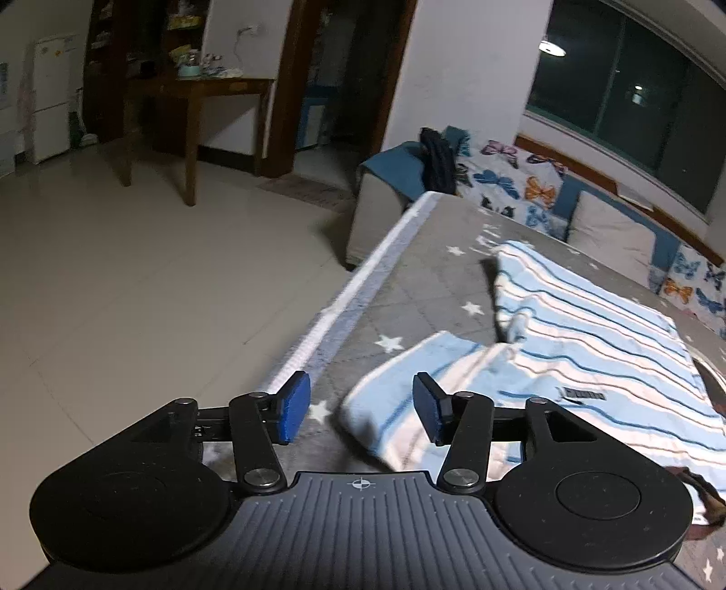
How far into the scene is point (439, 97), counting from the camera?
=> 1.80m
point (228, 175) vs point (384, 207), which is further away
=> point (228, 175)
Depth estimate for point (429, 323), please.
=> 0.30m
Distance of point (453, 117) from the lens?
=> 1.83m
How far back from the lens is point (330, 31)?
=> 3.09m
